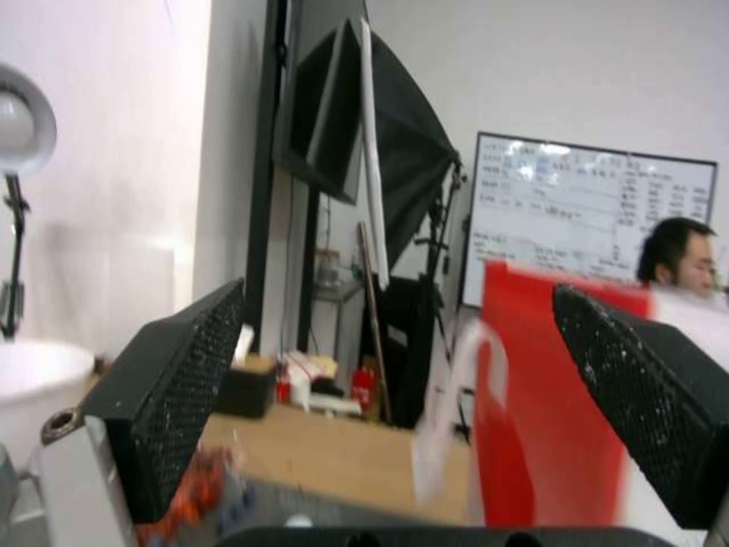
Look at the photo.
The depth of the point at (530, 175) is 2.38 m.
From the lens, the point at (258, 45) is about 0.99 m away.
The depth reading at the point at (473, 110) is 2.50 m.
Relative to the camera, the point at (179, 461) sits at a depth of 0.08 m.
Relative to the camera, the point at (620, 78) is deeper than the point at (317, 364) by 0.99 m.
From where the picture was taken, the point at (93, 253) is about 0.86 m away.
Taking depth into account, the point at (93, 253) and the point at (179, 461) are 0.99 m apart.
